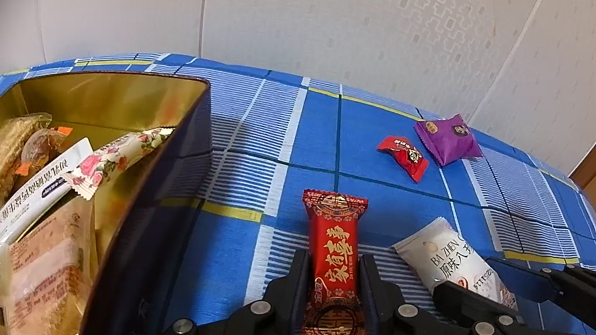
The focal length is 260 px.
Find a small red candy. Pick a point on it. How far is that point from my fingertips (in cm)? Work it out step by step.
Where the fingertips would meet: pixel (331, 258), depth ≈ 13.1 cm
Small red candy: pixel (402, 156), depth ≈ 19.4 cm
Forward = object depth - fingertip depth = 19.4 - 13.1 = 6.3 cm
Right of the fingertips ≈ 5.6 cm
Down from the fingertips ≈ -6.2 cm
Distance = sqrt(forward^2 + right^2 + down^2) = sqrt(6.3^2 + 5.6^2 + (-6.2)^2) = 10.5 cm
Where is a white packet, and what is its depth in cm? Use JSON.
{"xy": [449, 257], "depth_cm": 13.6}
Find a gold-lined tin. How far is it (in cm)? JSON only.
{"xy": [138, 231], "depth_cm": 7.4}
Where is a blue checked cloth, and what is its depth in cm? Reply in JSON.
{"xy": [234, 276], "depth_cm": 11.4}
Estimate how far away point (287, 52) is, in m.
0.274
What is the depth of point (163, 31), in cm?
23.2
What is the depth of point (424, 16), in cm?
23.3
